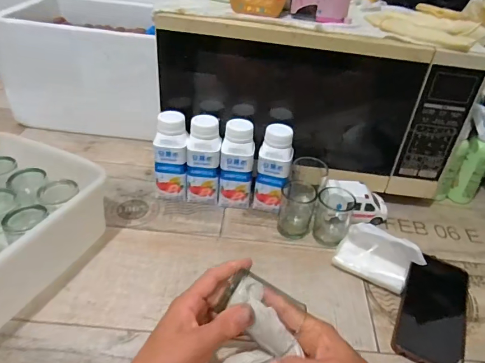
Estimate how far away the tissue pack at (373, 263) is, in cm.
51.7
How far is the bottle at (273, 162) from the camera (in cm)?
58.2
